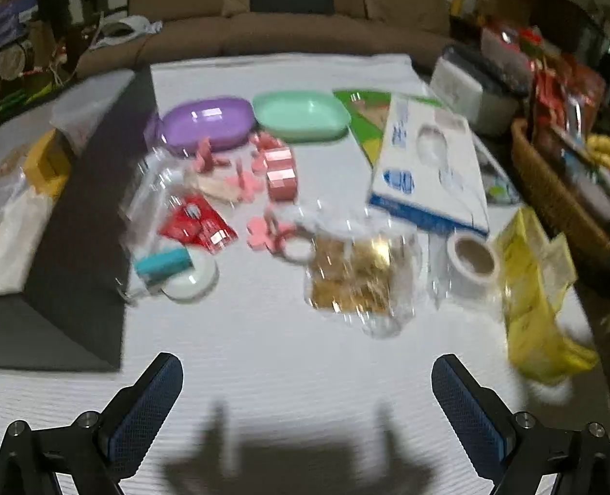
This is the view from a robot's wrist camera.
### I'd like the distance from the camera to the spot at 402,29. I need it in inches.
44.1in.

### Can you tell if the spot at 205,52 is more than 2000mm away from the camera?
No.

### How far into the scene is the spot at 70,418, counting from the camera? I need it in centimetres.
14.8cm.

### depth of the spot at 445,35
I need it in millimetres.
1244mm.

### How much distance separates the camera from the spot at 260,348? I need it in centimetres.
20.5cm.

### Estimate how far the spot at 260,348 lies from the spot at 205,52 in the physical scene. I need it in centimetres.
108.6cm.

